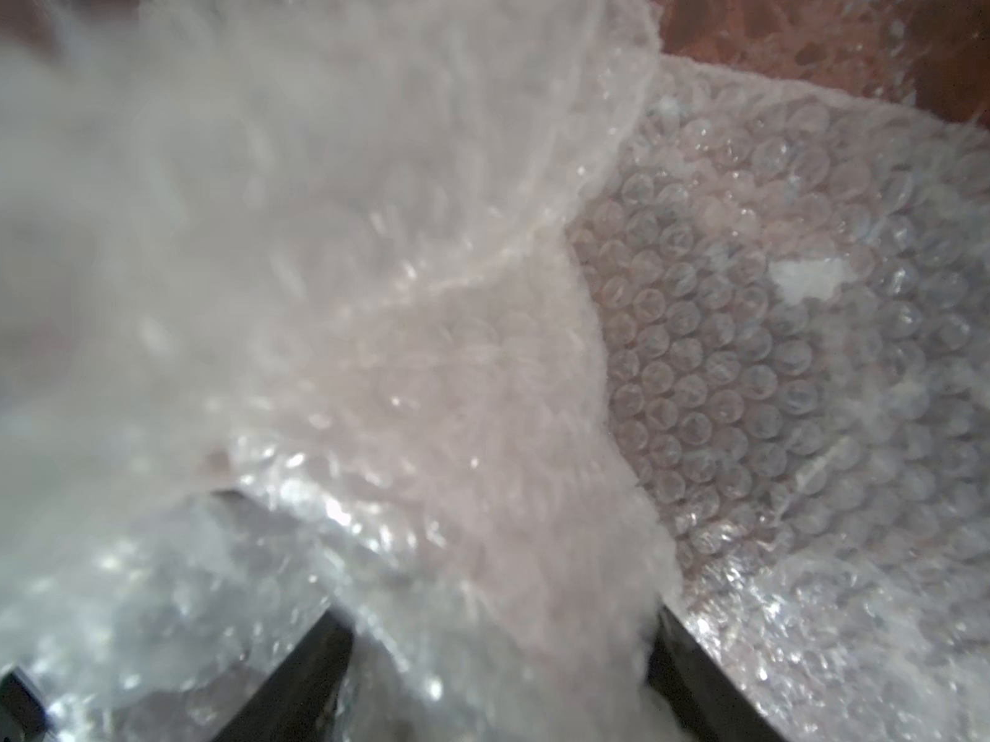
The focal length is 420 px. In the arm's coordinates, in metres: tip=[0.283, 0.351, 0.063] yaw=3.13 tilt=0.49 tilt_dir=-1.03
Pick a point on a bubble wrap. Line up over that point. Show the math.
Bubble wrap: at (843, 258)
Going straight down, the gripper lands at: (535, 521)
Error right in the image ≈ 0.087 m
Error up in the image ≈ 0.080 m
Image right, in the arm's axes = (cos(yaw), sin(yaw)) = (cos(3.13), sin(3.13)) = (-1.000, 0.012)
Image up, in the arm's axes = (-sin(yaw), cos(yaw)) = (-0.012, -1.000)
Move = error right · image right + error up · image up = 0.087 · (-1.000, 0.012) + 0.080 · (-0.012, -1.000) = (-0.088, -0.079) m
New position = tip + move = (0.283, 0.351) + (-0.088, -0.079) = (0.195, 0.272) m
Length of the move = √((-0.088)² + (-0.079)²) = 0.118 m
Lined up to begin with (within 0.02 m)? 0.118 ≥ 0.02, so no
